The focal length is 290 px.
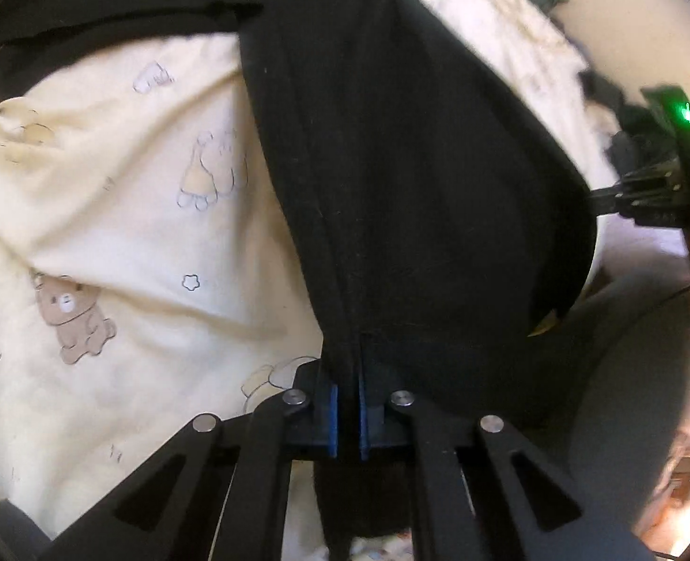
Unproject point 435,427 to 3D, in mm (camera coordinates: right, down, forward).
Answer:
(23, 38, 66)

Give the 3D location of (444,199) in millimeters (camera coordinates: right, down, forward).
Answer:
(69, -56, 187)

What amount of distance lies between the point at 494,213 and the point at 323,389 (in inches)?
7.22

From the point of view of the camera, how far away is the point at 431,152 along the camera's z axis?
0.606ft

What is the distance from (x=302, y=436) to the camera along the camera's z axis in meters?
0.070

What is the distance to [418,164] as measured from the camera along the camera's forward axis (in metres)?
0.183

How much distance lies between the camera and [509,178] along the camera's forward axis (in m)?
0.198

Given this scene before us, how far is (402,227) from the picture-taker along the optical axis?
0.182 m

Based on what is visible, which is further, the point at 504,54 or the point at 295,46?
the point at 504,54

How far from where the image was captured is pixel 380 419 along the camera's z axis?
75 mm

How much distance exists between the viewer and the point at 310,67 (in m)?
0.159

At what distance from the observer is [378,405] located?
0.263ft

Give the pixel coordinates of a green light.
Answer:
[686,113]

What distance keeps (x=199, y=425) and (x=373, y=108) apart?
0.201m

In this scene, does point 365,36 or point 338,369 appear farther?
point 365,36

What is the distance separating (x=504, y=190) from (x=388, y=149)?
0.333 feet

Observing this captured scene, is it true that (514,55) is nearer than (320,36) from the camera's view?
No

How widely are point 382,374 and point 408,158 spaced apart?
14.7cm
